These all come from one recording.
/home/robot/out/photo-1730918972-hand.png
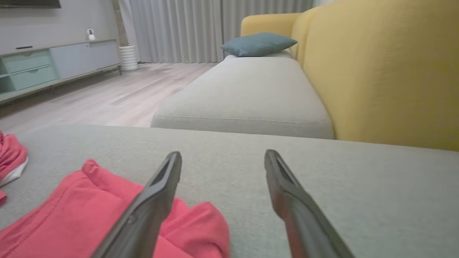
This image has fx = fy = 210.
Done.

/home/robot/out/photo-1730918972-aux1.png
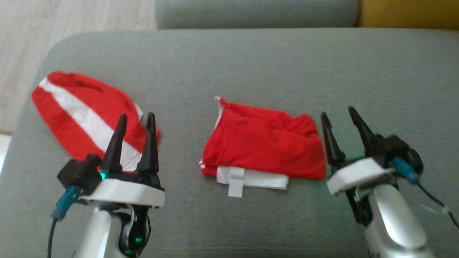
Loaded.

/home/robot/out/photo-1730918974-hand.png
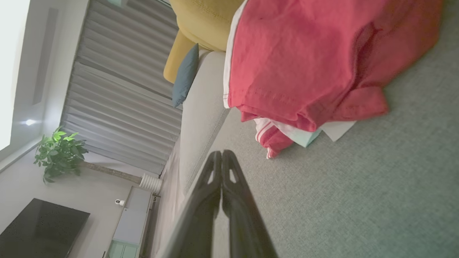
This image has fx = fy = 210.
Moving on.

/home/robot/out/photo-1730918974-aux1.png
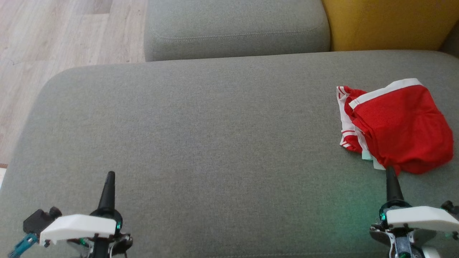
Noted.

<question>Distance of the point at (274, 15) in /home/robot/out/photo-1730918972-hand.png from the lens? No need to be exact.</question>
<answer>It's 2.67 m away.</answer>
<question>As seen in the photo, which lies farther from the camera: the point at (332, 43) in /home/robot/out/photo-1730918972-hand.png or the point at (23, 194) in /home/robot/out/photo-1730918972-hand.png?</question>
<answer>The more distant is the point at (332, 43) in /home/robot/out/photo-1730918972-hand.png.</answer>
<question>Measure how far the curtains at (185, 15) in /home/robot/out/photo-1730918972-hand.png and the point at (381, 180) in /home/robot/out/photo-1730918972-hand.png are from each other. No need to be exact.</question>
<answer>About 4.00 m.</answer>
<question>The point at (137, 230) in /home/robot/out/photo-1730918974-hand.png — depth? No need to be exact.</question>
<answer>I'd say 2.53 m.</answer>
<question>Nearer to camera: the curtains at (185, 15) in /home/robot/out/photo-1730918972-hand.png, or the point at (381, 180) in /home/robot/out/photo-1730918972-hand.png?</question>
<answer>Pretty sure it's the point at (381, 180) in /home/robot/out/photo-1730918972-hand.png.</answer>
